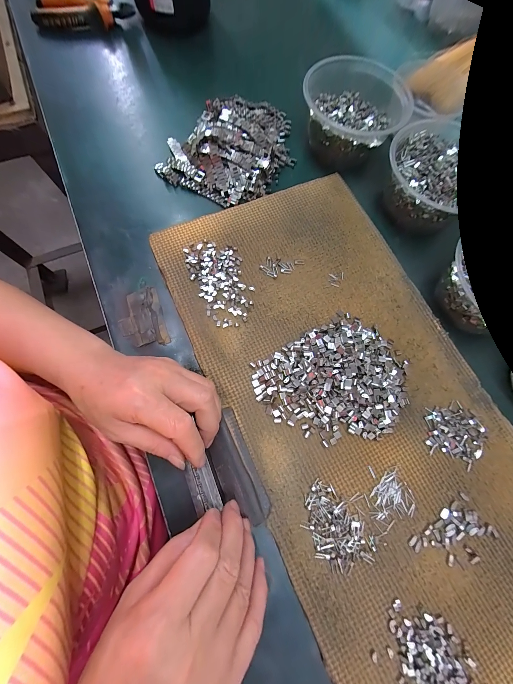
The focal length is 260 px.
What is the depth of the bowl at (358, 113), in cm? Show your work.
Endpoints: (346, 55), (346, 169)
True span ≈ 15.3 cm
Span in pixels = 169 - 55 = 114 px
Distance = focal length · true span / span in pixels = 260 · 15.3 / 114 = 34.9 cm
